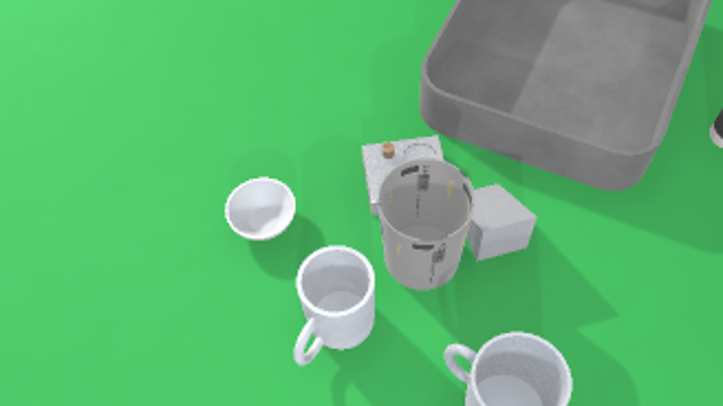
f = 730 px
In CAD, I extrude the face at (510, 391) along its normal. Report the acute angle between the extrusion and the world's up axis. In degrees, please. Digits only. 1
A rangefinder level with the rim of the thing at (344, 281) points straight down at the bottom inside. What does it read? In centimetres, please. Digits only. 9.5
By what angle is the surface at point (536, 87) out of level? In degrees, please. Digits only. 0
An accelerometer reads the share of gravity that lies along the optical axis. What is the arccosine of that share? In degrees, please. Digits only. 31
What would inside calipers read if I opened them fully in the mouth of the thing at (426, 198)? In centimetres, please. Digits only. 9.4
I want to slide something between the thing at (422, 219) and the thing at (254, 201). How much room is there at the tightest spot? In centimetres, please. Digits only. 10.8
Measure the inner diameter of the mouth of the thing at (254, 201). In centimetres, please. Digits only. 7.6
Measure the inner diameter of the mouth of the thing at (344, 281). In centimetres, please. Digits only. 6.8
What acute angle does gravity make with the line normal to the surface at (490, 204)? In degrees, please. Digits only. 37
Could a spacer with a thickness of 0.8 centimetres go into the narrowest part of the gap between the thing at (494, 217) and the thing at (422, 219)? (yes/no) yes
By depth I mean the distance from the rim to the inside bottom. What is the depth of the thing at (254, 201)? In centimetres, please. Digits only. 2.9
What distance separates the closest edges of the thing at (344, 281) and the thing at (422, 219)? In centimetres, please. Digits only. 3.3
